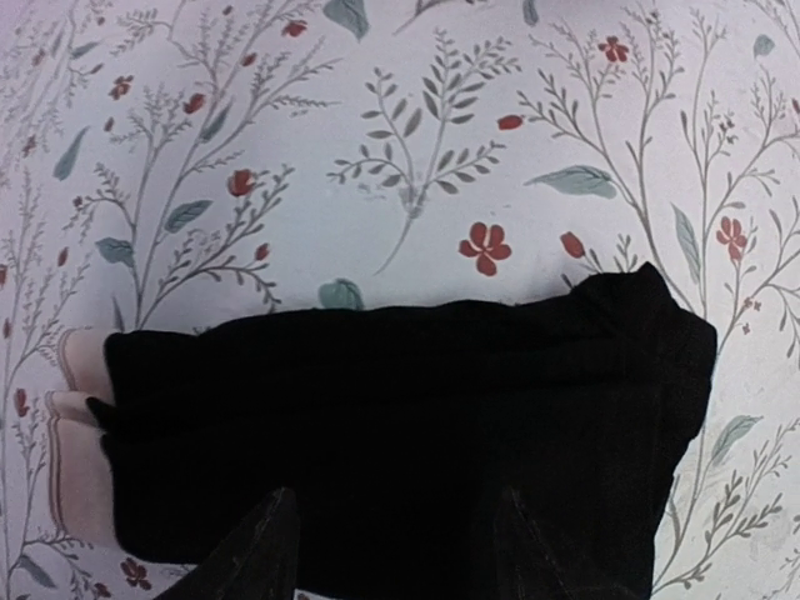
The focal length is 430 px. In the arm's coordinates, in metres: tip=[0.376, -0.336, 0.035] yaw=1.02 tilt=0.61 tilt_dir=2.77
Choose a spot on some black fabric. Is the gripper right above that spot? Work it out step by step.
Black fabric: at (398, 418)
Spot straight below the gripper: (405, 490)
Offset right in the picture ≈ -0.002 m
Offset up in the picture ≈ 0.020 m
Picture right, in the arm's axes = (cos(yaw), sin(yaw)) = (cos(1.02), sin(1.02)) = (0.523, 0.852)
Picture up, in the arm's axes = (-sin(yaw), cos(yaw)) = (-0.852, 0.523)
Move = offset right × picture right + offset up × picture up = -0.002 × (0.523, 0.852) + 0.020 × (-0.852, 0.523) = (-0.018, 0.009) m
Goal = tip + move = (0.376, -0.336) + (-0.018, 0.009) = (0.358, -0.327) m
Length of the move = √((-0.018)² + 0.009²) = 0.02012 m
Lined up (within 0.02 m)? 0.02012 ≥ 0.02, so no
